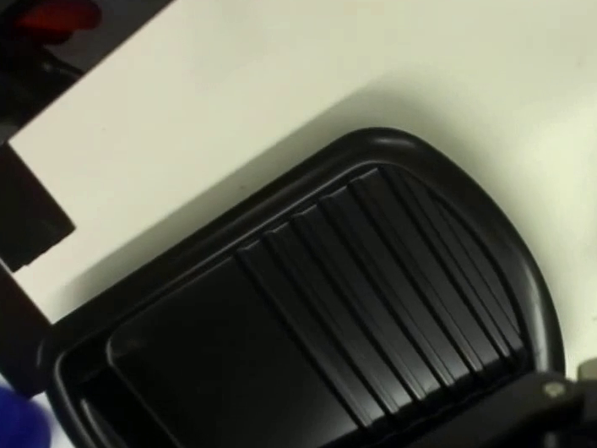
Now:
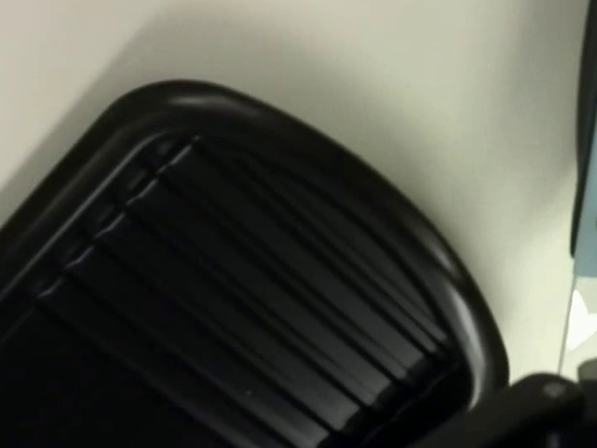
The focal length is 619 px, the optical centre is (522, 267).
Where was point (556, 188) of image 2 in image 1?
out of view
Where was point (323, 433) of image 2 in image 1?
[408, 399]
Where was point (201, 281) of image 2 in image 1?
[353, 264]
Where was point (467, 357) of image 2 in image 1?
[536, 364]
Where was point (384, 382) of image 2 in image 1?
[464, 371]
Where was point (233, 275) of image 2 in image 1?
[377, 265]
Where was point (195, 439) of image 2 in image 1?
[313, 381]
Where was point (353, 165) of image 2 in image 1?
[490, 208]
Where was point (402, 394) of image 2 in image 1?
[474, 383]
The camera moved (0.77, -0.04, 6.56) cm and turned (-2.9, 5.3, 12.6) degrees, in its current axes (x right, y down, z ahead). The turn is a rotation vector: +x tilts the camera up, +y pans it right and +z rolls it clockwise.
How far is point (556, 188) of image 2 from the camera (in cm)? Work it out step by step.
Match in image 1: out of view, so can't triangulate
Depth by eye ≈ 22.1 cm
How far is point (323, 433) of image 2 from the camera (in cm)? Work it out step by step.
Match in image 1: (408, 399)
Lens distortion: small
With the camera's turn undone = (408, 399) rotated by (2.9, -5.3, -12.6) degrees = (378, 397)
Parallax in x = 378 - 323 = 55 px
Pixels from centre = 378 - 522 = -144 px
Depth = (focal length * move right - pixels from centre * move ahead) / parallax = (619 * 0.77 - (-144) * 6.56) / 55 = (476.63 - (-944.64)) / 55 = 1421.27 / 55 = 25.8 cm
